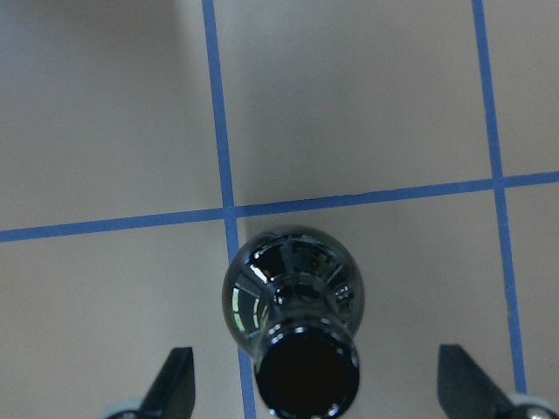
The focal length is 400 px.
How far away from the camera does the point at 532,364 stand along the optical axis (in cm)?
35.8

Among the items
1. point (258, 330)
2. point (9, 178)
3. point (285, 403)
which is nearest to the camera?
point (285, 403)

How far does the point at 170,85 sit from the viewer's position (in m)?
0.353

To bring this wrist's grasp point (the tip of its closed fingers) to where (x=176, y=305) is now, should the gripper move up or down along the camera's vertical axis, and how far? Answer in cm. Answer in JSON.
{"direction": "down", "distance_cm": 2.6}

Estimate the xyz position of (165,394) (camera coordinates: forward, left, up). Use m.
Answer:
(0.115, 0.033, -0.053)

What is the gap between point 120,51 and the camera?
0.352 m

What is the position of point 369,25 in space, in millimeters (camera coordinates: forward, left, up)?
(358, -77, 163)

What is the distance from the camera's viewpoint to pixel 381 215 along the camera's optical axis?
356 millimetres

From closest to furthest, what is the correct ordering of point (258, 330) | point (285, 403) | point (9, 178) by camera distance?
point (285, 403), point (258, 330), point (9, 178)

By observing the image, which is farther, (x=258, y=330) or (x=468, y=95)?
(x=468, y=95)

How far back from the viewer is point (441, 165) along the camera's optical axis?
0.358 metres

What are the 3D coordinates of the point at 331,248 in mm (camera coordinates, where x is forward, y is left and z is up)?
(203, -24, -20)

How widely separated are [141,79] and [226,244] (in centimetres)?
16.2

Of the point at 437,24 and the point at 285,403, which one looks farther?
the point at 437,24

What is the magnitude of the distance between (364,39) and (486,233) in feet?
0.667

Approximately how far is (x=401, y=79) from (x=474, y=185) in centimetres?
11.4

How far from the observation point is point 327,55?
35.7 cm

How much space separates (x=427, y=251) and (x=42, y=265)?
13.21 inches

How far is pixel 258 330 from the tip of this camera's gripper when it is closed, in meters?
0.036

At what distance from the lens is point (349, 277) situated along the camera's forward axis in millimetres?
200

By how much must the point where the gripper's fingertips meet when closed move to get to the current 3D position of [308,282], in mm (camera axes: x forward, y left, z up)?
(10, 1, 27)

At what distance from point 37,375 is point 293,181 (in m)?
0.278

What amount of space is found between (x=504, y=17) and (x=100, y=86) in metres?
0.364

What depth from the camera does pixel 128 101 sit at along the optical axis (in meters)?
0.351

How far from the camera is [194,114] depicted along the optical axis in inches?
13.89

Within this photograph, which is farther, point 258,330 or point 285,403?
point 258,330

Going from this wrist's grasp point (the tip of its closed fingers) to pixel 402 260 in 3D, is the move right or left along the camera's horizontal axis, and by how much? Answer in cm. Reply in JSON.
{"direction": "right", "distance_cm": 9.3}
